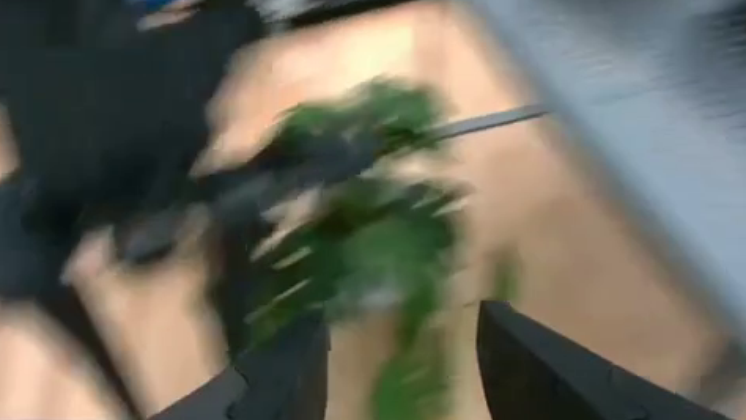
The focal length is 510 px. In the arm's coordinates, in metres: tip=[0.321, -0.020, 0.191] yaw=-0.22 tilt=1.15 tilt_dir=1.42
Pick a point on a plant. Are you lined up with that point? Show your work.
Plant: at (372, 255)
Spot straight below the gripper: (414, 408)
Offset right in the picture ≈ -0.015 m
Offset up in the picture ≈ 0.100 m
Picture right, in the arm's axes = (cos(yaw), sin(yaw)) = (cos(-0.22), sin(-0.22)) = (0.976, -0.218)
Picture up, in the arm's axes = (-sin(yaw), cos(yaw)) = (0.218, 0.976)
Move = offset right × picture right + offset up × picture up = -0.015 × (0.976, -0.218) + 0.100 × (0.218, 0.976) = (0.007, 0.101) m
Goal = tip + move = (0.321, -0.020) + (0.007, 0.101) = (0.328, 0.081) m
Distance to move = √(0.007² + 0.101²) = 0.101 m
Lined up (within 0.02 m)? 0.101 ≥ 0.02, so no
